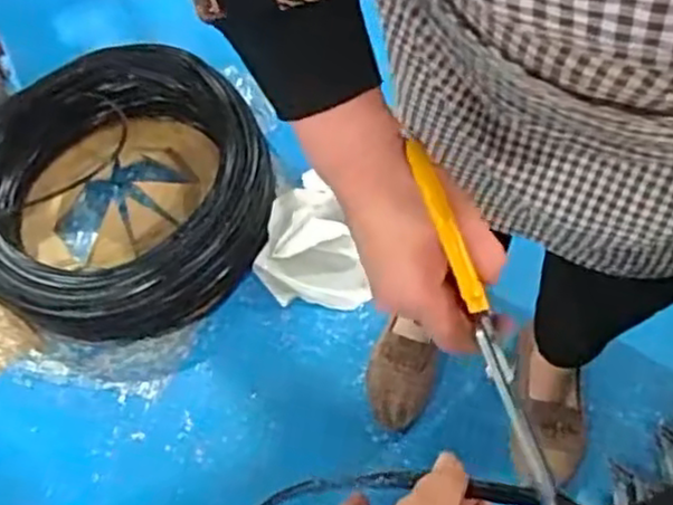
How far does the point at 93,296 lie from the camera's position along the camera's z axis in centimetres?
104.2

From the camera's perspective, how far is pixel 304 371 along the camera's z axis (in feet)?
3.637

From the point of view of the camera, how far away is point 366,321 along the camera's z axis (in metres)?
1.122

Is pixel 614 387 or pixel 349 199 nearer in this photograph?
pixel 349 199

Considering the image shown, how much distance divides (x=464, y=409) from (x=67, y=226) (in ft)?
2.207

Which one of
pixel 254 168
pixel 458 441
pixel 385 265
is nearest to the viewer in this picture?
pixel 385 265

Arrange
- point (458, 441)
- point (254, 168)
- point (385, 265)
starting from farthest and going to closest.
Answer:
point (254, 168)
point (458, 441)
point (385, 265)

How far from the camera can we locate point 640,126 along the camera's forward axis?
0.413 m

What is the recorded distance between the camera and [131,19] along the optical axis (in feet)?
4.659

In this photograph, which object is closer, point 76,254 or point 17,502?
point 17,502

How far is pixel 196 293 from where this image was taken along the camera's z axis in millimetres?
1122

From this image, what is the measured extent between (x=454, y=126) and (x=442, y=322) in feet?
0.777

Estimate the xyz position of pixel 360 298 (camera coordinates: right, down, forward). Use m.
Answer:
(0.035, 0.069, 1.140)

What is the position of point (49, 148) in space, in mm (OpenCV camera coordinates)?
(-471, -172, 1247)

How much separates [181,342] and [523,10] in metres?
0.923

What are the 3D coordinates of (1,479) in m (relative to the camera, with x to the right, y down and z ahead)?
(-0.467, 0.318, 1.061)

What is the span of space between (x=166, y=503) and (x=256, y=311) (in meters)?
0.297

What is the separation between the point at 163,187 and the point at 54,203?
0.182m

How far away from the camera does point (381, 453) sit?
1.027 meters

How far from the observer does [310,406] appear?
1088 millimetres

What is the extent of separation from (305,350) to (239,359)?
9.7 cm

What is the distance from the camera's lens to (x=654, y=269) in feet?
2.284
